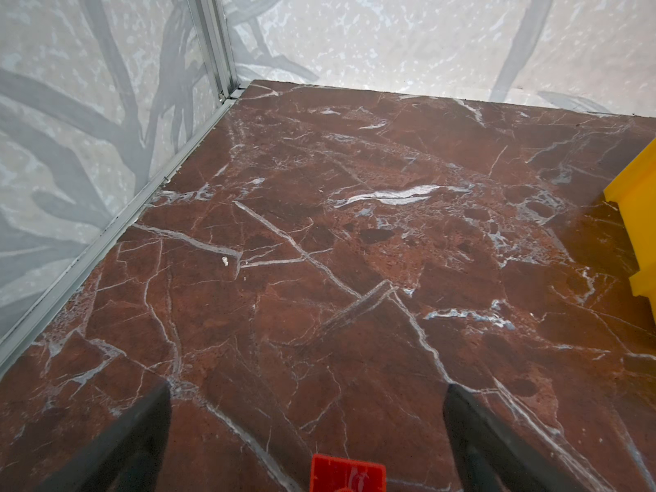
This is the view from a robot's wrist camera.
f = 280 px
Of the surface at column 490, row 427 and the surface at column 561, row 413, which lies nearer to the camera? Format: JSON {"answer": "surface at column 490, row 427"}
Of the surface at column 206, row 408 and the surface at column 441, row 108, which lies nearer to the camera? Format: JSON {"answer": "surface at column 206, row 408"}
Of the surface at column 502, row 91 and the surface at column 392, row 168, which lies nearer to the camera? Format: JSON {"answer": "surface at column 392, row 168"}
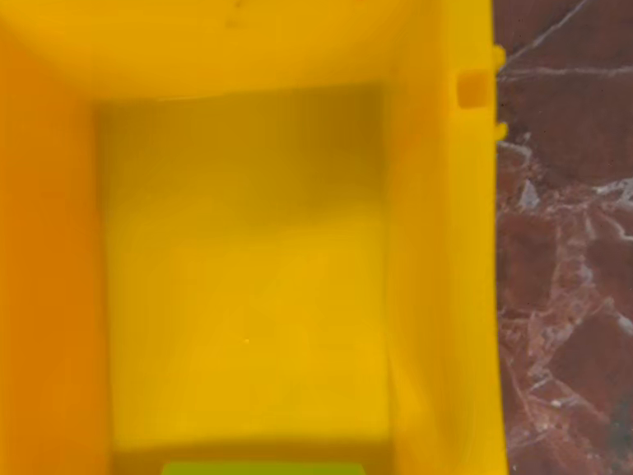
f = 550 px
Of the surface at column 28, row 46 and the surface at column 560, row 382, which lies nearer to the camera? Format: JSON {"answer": "surface at column 28, row 46"}
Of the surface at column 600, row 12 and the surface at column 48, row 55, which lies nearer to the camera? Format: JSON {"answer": "surface at column 48, row 55"}
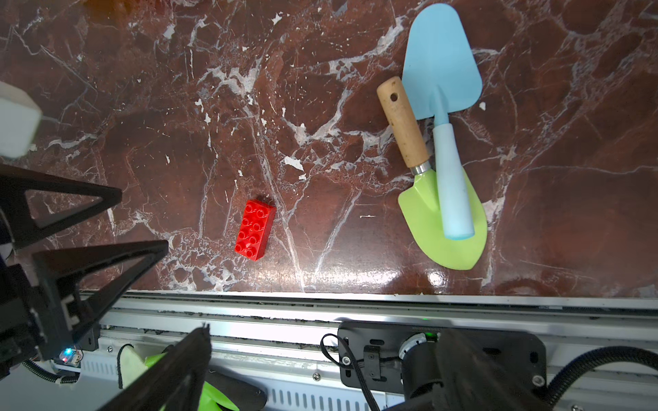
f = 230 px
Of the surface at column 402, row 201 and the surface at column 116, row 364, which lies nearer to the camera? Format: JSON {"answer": "surface at column 402, row 201"}
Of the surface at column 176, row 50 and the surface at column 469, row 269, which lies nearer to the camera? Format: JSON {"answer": "surface at column 469, row 269"}
